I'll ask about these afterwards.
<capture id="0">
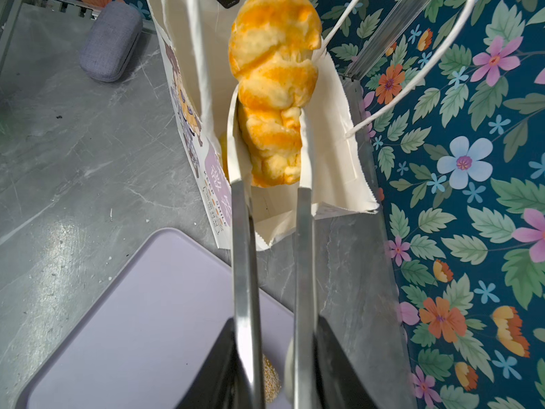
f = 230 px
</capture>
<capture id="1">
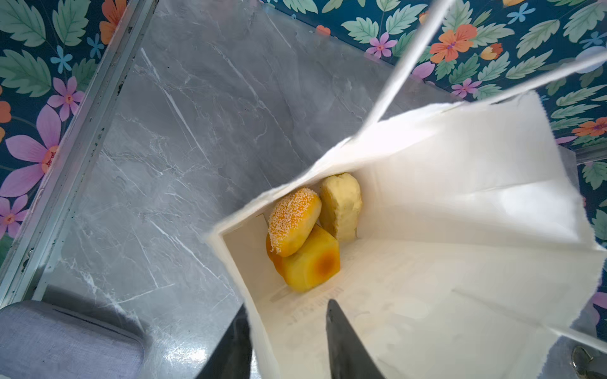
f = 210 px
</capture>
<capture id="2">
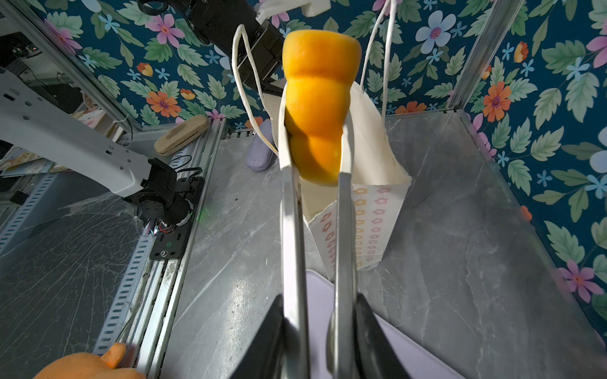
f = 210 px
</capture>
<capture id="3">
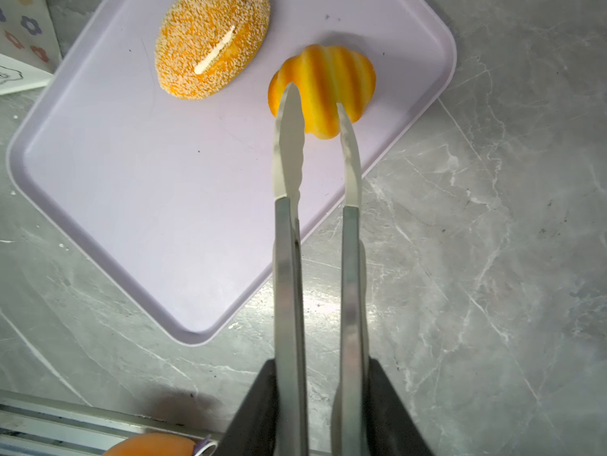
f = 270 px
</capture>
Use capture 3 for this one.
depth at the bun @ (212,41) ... 20.6 centimetres.
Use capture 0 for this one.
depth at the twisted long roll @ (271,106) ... 11.3 centimetres.
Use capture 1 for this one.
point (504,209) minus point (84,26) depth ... -16.4 centimetres.
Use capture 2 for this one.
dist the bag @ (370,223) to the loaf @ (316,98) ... 18.1 centimetres.
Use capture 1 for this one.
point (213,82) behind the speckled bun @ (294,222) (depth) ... 11.9 centimetres.
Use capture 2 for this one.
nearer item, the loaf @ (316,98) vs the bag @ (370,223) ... The loaf.
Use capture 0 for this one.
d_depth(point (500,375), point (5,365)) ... 6.2 centimetres.
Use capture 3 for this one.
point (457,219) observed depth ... 25.1 centimetres.
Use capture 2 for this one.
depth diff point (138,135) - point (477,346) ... 33.9 centimetres.
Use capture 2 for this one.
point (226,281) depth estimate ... 42.8 centimetres.
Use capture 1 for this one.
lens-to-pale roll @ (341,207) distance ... 27.7 centimetres.
